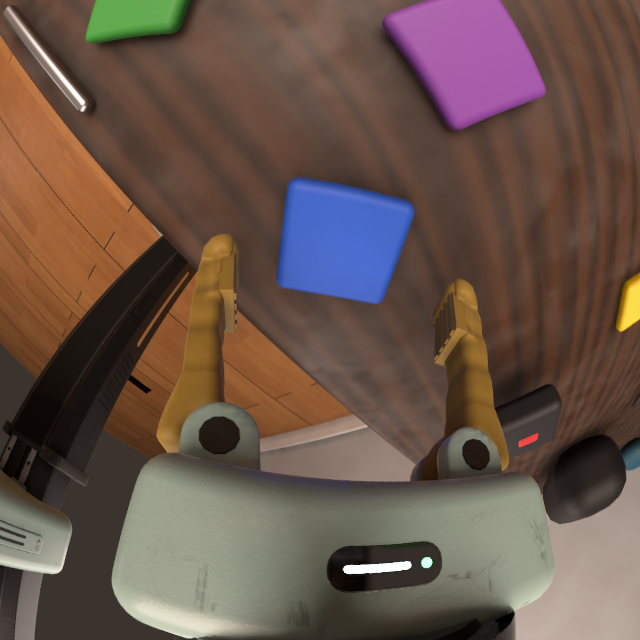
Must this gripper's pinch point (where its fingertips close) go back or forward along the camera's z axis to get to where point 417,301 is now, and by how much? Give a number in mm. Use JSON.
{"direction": "forward", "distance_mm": 28}

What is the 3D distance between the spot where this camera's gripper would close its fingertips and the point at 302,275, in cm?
2.2

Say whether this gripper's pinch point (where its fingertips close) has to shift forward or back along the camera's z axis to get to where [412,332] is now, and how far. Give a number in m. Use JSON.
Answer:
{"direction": "forward", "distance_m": 0.045}

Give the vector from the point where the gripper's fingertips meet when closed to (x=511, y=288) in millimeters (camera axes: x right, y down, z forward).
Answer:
(111, 0, 16)

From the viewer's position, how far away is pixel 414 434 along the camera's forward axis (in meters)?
0.28

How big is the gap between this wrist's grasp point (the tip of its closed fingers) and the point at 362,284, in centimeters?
1.3

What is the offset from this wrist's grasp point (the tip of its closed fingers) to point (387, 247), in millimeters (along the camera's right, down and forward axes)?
(20, -14, -6)

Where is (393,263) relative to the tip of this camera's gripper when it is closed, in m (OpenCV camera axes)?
(0.025, -0.008, 0.000)

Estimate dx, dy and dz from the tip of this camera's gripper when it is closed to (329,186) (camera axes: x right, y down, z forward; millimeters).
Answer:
(-8, -38, -21)

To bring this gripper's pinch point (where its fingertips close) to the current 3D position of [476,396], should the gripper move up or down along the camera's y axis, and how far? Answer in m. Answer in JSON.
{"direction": "down", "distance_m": 0.045}

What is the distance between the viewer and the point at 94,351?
293mm

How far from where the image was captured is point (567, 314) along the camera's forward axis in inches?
6.24

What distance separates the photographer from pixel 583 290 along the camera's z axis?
5.63 inches

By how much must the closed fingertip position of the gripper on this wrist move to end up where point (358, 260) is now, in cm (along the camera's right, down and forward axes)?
(0.7, -0.9, 0.0)

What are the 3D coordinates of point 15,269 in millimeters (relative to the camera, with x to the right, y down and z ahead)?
(-1973, -327, 1005)

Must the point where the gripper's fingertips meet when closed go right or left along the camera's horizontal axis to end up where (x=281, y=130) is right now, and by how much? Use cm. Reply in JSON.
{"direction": "left", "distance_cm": 2.9}

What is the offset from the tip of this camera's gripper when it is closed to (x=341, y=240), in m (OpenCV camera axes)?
(-0.002, -0.017, -0.007)

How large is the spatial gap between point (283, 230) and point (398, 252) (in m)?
0.06

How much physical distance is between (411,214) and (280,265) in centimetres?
6.9

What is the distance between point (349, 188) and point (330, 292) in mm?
55
